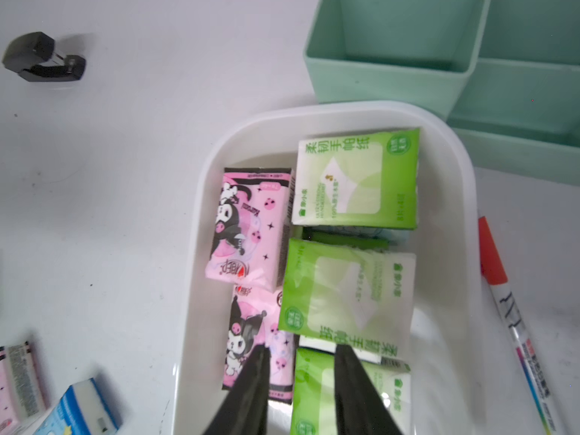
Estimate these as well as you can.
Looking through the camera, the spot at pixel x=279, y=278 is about 16 centimeters away.
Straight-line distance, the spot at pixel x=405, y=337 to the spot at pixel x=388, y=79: 12 centimeters.
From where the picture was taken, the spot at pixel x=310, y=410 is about 16 centimeters away.
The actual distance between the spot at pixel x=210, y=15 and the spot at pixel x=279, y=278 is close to 29 centimeters.
